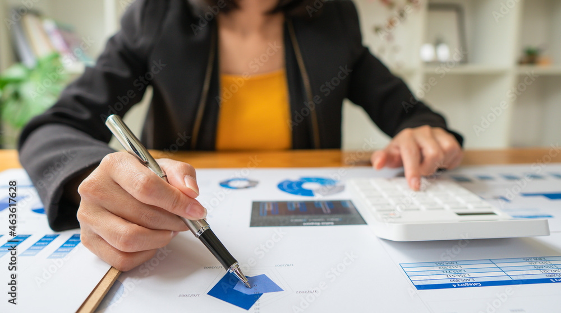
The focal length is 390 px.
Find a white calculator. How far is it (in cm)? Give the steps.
Pixel: (435, 212)
Endpoints: (352, 199), (547, 230)
Span in the image = √((547 − 352)² + (230 − 199)²) = 197 px
True span ≈ 15.1 cm
Distance = focal length × true span / span in the image = 390 × 15.1 / 197 = 29.9 cm
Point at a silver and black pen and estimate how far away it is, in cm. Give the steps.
Pixel: (193, 225)
Endpoints: (110, 116), (248, 287)
Span in the image = √((248 − 110)² + (287 − 116)²) = 220 px
True span ≈ 14.1 cm
Distance = focal length × true span / span in the image = 390 × 14.1 / 220 = 25.0 cm
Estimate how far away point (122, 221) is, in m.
0.245
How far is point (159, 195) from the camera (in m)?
0.234
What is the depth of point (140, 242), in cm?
24.1
